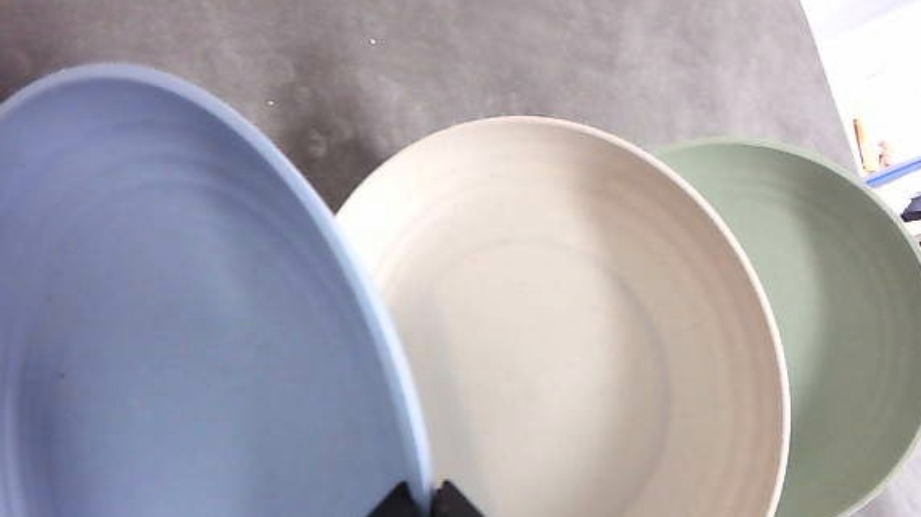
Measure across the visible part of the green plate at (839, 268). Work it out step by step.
Actual size ≈ 16.0 cm
Opposite edges: (772, 144), (875, 493)
Apparent size = √((875 - 772)² + (493 - 144)²) = 364 px
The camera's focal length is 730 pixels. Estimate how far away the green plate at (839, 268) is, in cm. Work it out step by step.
Distance = focal length · actual size / apparent size = 730 · 16.0 / 364 = 32.1 cm
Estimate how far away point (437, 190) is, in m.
0.28
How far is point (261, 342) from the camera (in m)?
0.16
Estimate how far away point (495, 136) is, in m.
0.26
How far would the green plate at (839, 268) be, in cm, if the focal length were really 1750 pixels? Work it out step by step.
Distance = focal length · actual size / apparent size = 1750 · 16.0 / 364 = 76.9 cm
